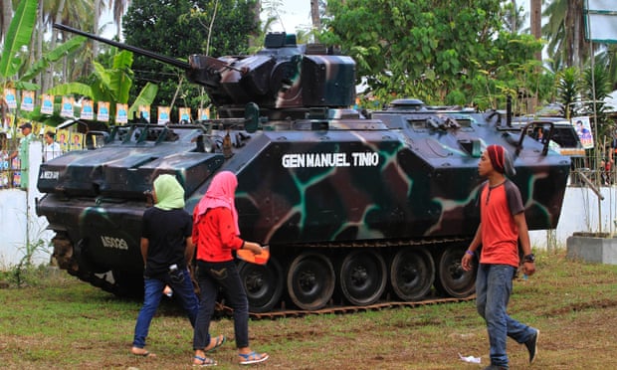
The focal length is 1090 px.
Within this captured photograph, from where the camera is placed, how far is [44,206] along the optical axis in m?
13.0

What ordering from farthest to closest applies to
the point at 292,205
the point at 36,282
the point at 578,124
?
the point at 578,124 → the point at 36,282 → the point at 292,205

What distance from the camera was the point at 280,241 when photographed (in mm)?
12008

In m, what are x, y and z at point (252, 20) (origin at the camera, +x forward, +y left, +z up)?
(28.94, 1.50, 4.39)

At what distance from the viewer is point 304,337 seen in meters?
10.7

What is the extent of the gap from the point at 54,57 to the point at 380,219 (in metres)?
9.45

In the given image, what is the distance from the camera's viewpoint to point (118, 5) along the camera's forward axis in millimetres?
51250

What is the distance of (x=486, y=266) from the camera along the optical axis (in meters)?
8.70

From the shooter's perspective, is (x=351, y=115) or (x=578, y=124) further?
(x=578, y=124)

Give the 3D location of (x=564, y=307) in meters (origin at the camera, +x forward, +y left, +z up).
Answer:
(12.41, -2.93, -1.40)

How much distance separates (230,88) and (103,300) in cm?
304

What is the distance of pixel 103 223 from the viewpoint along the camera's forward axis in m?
11.9

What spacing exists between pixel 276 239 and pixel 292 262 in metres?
0.63

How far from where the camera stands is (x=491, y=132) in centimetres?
1435

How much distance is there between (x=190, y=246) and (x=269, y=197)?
2.41m

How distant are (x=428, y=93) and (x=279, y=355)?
14.1m

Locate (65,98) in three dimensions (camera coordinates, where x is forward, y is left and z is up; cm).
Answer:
(1997, 447, 158)

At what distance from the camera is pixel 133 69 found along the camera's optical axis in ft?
90.3

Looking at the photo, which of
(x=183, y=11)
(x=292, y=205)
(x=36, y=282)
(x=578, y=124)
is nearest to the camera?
(x=292, y=205)

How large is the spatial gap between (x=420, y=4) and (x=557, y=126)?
13.4 feet

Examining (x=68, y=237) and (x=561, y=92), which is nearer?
(x=68, y=237)

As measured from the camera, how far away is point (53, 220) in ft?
42.4

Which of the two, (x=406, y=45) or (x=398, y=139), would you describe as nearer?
(x=398, y=139)
